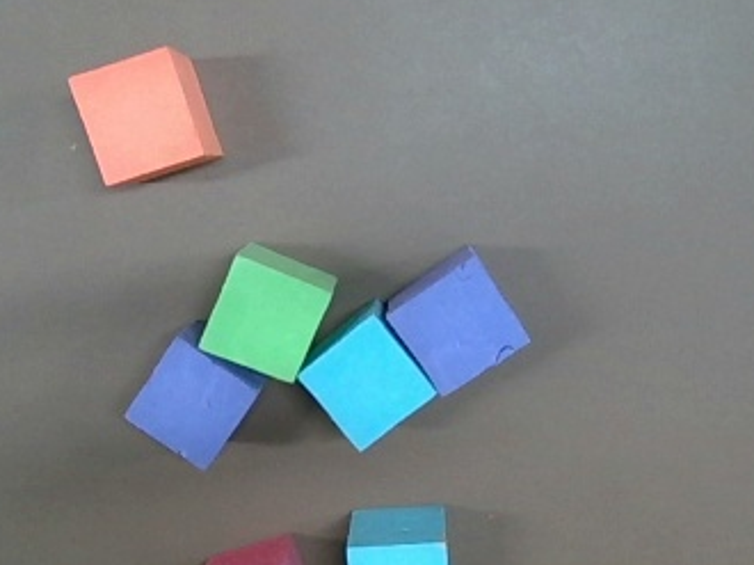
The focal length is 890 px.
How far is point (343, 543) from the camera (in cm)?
60.0
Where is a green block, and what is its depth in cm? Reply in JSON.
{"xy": [273, 305], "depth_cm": 50.8}
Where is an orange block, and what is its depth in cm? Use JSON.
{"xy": [145, 113], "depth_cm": 48.6}
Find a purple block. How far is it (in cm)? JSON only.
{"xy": [455, 319], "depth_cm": 50.8}
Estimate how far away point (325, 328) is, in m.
0.569
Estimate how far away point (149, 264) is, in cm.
56.4
